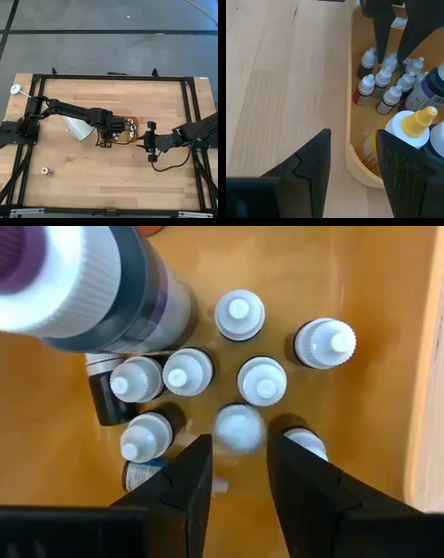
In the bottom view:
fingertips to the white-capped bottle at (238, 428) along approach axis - 0.5 centimetres
